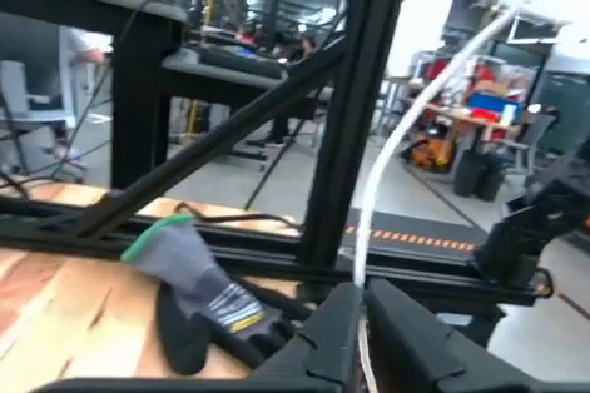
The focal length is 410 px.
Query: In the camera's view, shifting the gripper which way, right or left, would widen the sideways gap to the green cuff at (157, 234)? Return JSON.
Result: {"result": "right"}
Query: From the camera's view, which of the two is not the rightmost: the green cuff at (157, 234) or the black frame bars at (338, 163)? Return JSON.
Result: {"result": "the green cuff"}
